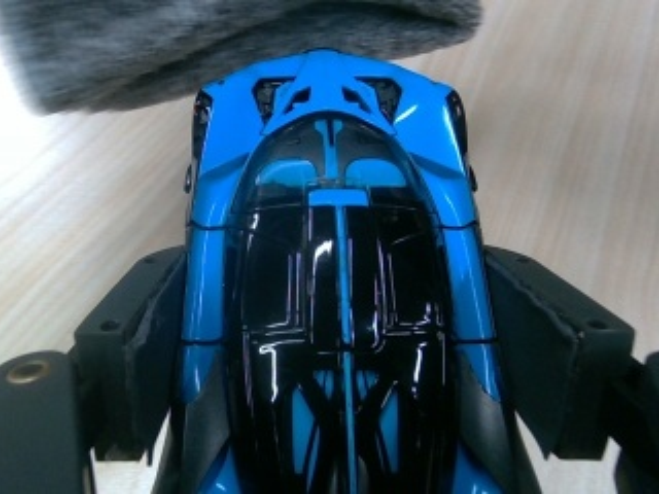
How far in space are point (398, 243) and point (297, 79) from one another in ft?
0.158

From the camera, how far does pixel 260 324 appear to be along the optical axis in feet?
0.239

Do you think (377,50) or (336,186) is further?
(377,50)

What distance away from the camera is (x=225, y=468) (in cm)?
6.6

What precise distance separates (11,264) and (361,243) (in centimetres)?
17.7

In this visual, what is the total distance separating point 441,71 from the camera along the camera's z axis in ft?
0.911

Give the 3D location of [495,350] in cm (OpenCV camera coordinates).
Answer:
(2.9, 1.8, 8.2)

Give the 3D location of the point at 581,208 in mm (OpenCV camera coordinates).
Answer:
(125, -19, 234)

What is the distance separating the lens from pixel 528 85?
0.916ft

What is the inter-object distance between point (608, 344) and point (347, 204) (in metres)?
0.044

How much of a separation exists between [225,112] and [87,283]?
0.414 feet

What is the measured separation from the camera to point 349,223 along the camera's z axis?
0.259ft

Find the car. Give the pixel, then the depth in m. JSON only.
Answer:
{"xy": [336, 256], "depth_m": 0.076}

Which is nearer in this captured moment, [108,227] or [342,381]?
[342,381]

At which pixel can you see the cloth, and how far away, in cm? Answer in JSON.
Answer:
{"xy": [225, 42], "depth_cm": 13.4}

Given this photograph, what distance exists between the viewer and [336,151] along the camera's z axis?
3.59 inches

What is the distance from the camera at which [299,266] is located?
7.6 centimetres

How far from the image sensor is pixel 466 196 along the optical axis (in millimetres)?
91

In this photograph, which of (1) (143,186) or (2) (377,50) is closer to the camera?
(2) (377,50)
